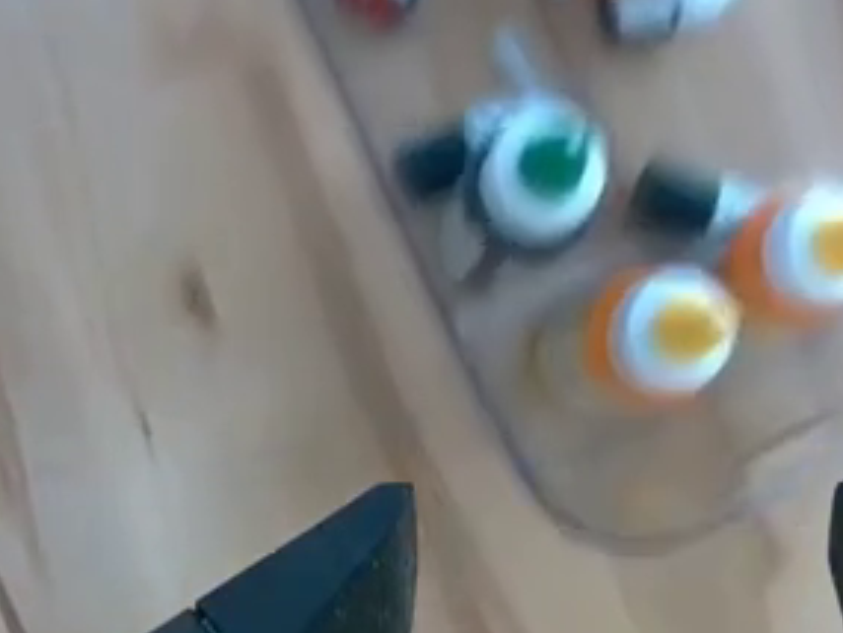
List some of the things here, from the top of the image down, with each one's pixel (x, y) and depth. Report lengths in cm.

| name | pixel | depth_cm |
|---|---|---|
| small dark-capped tube | [433, 167] | 30.1 |
| white bottle with green cap | [539, 178] | 21.7 |
| small dark-capped tube | [672, 199] | 31.4 |
| bottle with orange cap | [652, 335] | 22.1 |

